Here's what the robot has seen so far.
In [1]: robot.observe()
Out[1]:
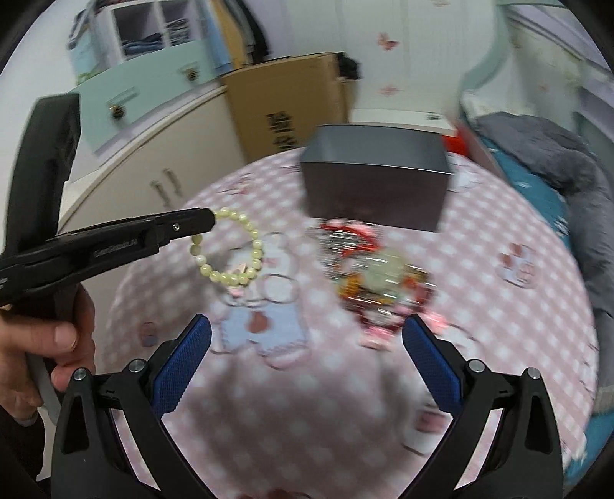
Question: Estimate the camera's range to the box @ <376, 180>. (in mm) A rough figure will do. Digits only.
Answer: 188

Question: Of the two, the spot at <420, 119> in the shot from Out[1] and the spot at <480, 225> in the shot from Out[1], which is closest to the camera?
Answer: spot at <480, 225> in the shot from Out[1]

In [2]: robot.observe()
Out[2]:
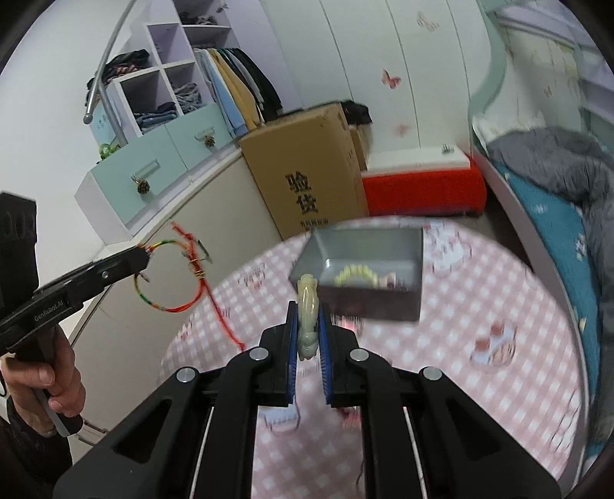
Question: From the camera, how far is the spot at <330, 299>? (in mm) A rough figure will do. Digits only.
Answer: 254

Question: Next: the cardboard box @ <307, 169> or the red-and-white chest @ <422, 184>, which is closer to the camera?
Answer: cardboard box

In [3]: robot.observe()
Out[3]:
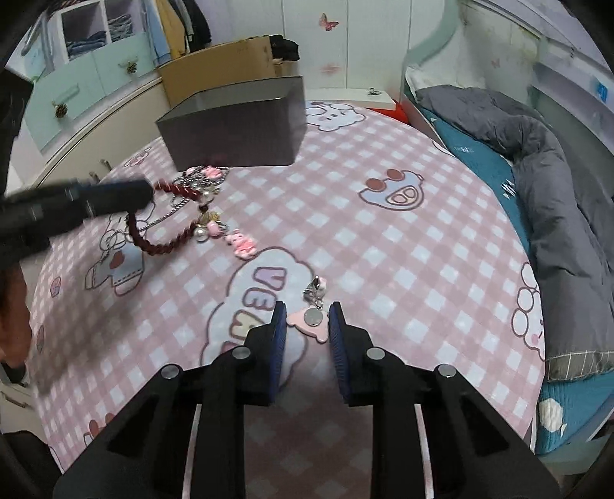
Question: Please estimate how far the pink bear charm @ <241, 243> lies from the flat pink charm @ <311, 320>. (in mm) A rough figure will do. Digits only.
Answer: 71

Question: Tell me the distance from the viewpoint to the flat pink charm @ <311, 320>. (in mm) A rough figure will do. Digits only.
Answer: 127

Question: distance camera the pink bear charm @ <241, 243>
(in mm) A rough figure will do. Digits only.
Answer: 158

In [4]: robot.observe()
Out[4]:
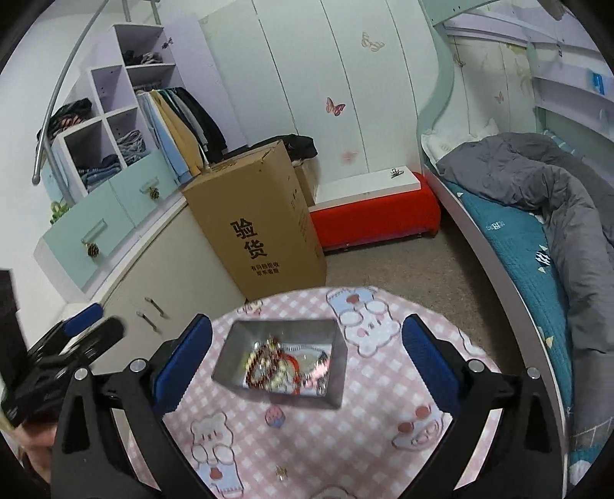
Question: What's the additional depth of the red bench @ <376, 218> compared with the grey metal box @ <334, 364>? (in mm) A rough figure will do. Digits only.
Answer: 1103

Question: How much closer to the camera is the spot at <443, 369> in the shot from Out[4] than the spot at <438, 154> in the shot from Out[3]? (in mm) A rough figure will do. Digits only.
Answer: 151

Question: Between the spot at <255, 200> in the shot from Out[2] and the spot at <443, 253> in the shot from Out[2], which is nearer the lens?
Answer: spot at <443, 253> in the shot from Out[2]

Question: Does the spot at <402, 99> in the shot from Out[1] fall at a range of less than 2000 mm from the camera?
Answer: yes

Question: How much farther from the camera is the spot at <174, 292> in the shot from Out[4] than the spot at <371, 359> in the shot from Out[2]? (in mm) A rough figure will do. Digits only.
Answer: 779

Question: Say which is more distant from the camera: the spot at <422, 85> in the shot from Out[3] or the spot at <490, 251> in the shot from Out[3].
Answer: spot at <422, 85> in the shot from Out[3]

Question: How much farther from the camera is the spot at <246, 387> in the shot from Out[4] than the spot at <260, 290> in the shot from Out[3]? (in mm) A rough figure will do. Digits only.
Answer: 78

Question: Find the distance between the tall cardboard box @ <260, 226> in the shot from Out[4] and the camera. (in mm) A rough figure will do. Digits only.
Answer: 1020

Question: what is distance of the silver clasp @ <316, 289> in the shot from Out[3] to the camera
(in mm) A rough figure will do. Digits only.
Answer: 138

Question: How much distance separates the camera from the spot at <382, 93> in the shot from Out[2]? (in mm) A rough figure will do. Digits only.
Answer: 1209

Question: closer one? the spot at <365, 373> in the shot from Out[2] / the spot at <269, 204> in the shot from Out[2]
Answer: spot at <365, 373> in the shot from Out[2]

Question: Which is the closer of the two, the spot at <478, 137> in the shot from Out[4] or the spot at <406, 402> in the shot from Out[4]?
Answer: spot at <406, 402> in the shot from Out[4]

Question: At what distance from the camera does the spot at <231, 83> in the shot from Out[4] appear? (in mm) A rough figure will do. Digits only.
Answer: 1192

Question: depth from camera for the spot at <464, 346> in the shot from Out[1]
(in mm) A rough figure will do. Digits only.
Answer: 135

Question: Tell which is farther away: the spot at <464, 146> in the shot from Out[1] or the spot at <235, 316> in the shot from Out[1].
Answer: spot at <464, 146> in the shot from Out[1]

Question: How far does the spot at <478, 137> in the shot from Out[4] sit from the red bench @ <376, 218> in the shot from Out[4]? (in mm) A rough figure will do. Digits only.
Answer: 951

